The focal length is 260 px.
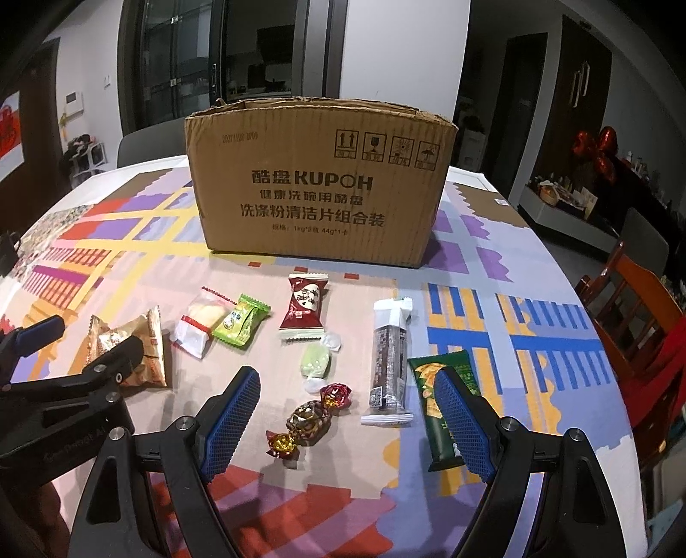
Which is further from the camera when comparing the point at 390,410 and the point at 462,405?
the point at 390,410

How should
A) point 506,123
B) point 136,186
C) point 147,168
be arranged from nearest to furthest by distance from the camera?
point 136,186 → point 147,168 → point 506,123

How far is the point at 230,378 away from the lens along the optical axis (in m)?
0.17

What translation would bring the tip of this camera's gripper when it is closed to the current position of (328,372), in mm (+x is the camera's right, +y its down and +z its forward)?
(-14, 19, 56)

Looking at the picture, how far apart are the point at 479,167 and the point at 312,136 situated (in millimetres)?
3681

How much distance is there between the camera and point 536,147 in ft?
5.47

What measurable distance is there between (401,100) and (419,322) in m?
1.32

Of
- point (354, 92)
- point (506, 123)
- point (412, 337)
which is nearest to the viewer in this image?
point (412, 337)

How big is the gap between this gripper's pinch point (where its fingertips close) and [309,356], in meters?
0.06

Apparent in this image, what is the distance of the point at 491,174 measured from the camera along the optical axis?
2.72 metres

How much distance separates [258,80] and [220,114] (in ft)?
12.63

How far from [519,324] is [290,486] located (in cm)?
25.0

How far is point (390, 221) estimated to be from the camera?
0.23 metres

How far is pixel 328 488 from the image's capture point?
0.417 feet

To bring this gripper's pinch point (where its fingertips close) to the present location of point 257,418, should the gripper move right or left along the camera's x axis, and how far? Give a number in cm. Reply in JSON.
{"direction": "left", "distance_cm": 6.0}

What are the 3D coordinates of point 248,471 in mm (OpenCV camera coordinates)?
(-61, 108, 128)

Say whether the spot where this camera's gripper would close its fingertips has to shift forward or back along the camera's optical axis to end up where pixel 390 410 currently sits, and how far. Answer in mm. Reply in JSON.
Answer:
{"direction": "forward", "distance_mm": 26}

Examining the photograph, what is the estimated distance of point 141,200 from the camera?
0.38 m

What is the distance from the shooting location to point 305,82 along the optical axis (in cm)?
114.4

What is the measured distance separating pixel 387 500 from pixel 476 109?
4069 millimetres

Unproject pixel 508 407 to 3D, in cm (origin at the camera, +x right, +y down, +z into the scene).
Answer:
(12.8, 8.9, 16.7)

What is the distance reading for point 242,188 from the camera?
8.28 inches

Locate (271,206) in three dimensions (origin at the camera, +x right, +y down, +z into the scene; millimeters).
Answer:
(-68, -81, 225)

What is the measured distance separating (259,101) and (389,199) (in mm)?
231

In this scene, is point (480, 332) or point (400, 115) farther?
point (480, 332)

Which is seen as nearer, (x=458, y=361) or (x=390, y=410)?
(x=390, y=410)

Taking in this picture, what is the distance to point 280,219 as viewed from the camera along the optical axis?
0.772 ft
